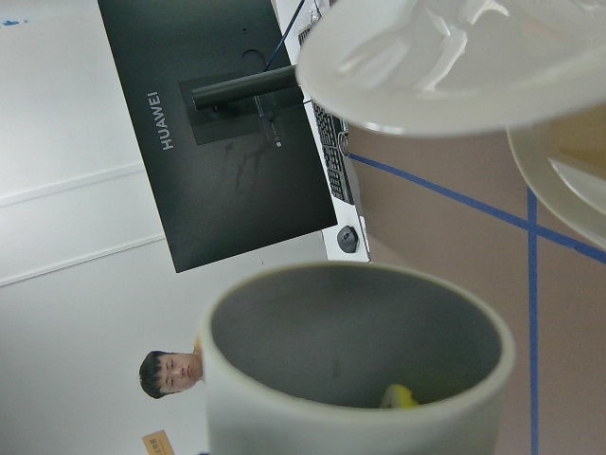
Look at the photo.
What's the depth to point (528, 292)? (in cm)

Roughly 42.2cm.

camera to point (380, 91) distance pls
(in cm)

Roughly 9.9cm.

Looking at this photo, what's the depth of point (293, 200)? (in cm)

Roughly 82.8cm.

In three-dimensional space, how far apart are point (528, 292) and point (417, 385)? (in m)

Roughly 0.345m.

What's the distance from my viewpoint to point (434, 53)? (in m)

Roughly 0.127m.

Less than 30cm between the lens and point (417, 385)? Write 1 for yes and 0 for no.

1

